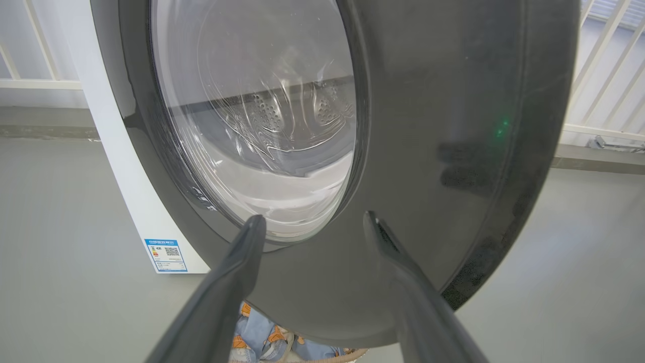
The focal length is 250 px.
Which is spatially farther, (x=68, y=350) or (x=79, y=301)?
(x=79, y=301)

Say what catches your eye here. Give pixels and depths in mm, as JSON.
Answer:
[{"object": "blue label sticker", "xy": [167, 255], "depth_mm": 526}]

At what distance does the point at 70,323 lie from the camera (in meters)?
0.457

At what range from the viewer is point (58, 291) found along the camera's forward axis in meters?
0.507

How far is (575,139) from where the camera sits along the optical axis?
4.768 feet

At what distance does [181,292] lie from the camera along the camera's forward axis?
542 millimetres

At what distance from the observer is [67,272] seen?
1.796 ft

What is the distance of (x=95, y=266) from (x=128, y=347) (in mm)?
247

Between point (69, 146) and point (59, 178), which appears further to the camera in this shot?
point (69, 146)

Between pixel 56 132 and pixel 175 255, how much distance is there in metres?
1.114

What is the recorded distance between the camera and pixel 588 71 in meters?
1.190

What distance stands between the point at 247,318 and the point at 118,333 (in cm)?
26.9

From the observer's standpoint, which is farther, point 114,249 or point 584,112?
point 584,112

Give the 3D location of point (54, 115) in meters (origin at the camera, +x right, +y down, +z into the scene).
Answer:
(-1.318, -0.304, 1.147)

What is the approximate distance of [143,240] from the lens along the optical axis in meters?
0.498

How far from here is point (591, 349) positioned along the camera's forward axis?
0.519 metres

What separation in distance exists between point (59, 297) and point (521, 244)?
48.82 inches

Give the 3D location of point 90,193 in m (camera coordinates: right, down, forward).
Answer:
(-0.764, 0.054, 0.789)
